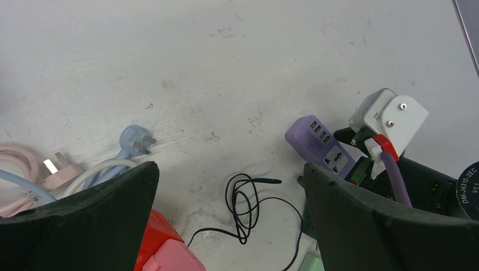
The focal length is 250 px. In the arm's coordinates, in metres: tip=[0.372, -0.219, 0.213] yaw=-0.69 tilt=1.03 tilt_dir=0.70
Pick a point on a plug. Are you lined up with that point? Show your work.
Plug: pixel (136, 140)
Going straight down, the gripper lands at: (193, 166)
Error right in the picture ≈ -0.073 m
Error up in the picture ≈ 0.030 m
Picture right, in the arm's axes = (cos(yaw), sin(yaw)) = (cos(-0.69), sin(-0.69)) = (0.771, -0.637)
Picture up, in the arm's axes = (-sin(yaw), cos(yaw)) = (0.637, 0.771)
Move = error right * picture right + error up * picture up = -0.073 * (0.771, -0.637) + 0.030 * (0.637, 0.771) = (-0.037, 0.070) m
New position = tip + move = (0.372, -0.219) + (-0.037, 0.070) = (0.335, -0.149) m
Length of the move = sqrt((-0.037)^2 + 0.070^2) = 0.079 m
Lined up (within 0.02 m)? 0.079 >= 0.02, so no
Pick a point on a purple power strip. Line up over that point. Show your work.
Purple power strip: pixel (310, 138)
Going straight down, the gripper lands at: (193, 166)
Error right in the picture ≈ 0.165 m
Error up in the picture ≈ 0.043 m
Picture right, in the arm's axes = (cos(yaw), sin(yaw)) = (cos(-0.69), sin(-0.69)) = (0.771, -0.637)
Picture up, in the arm's axes = (-sin(yaw), cos(yaw)) = (0.637, 0.771)
Move = error right * picture right + error up * picture up = 0.165 * (0.771, -0.637) + 0.043 * (0.637, 0.771) = (0.155, -0.072) m
New position = tip + move = (0.372, -0.219) + (0.155, -0.072) = (0.527, -0.291) m
Length of the move = sqrt(0.155^2 + (-0.072)^2) = 0.171 m
Lined up already (within 0.02 m)? 0.171 >= 0.02, so no
